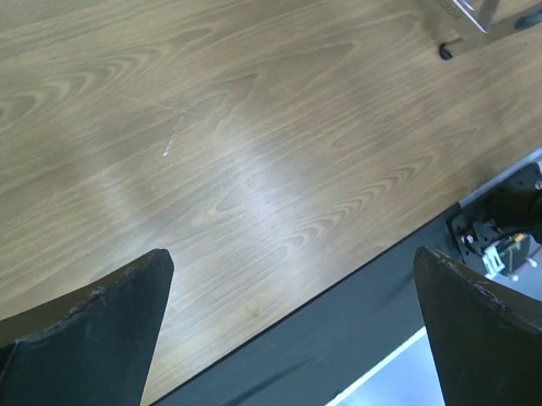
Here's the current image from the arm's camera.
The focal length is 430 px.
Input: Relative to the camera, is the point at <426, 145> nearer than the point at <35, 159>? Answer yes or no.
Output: no
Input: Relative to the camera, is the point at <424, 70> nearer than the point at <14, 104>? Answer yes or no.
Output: no
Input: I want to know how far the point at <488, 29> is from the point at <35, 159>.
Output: about 495 millimetres
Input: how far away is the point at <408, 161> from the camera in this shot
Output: about 538 millimetres
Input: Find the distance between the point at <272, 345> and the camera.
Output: about 468 millimetres
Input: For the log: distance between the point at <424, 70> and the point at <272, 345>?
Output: about 390 millimetres
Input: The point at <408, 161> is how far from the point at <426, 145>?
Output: about 37 millimetres
